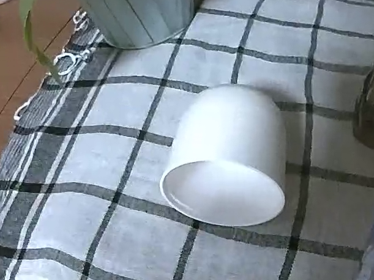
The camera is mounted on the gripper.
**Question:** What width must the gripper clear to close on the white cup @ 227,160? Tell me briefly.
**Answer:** Around 2.4 inches across.

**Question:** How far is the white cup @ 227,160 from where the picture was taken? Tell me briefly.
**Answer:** Roughly 7.1 inches from the viewpoint.

